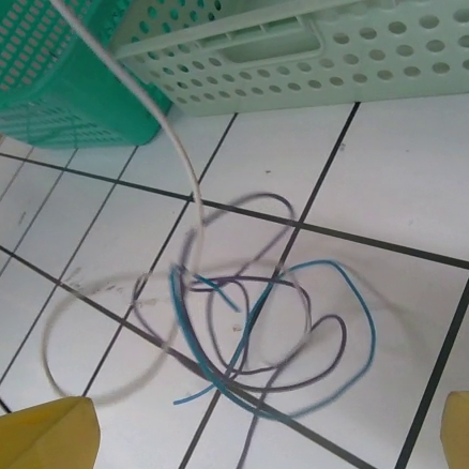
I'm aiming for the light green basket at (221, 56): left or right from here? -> Left
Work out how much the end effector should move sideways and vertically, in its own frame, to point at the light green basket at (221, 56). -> Left: 27 mm / up: 70 mm
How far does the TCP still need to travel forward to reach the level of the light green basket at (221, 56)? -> 223 mm
